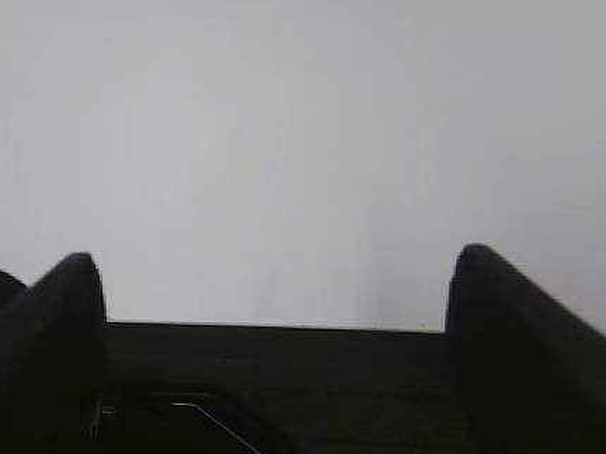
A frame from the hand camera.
depth to the spot at (10, 426) = 8.5 cm
the spot at (56, 252) observed depth = 31.5 cm
spatial distance the spot at (56, 252) to the spot at (25, 51) = 10.3 cm
Euclidean distance the spot at (135, 325) to the spot at (216, 97) = 11.2 cm
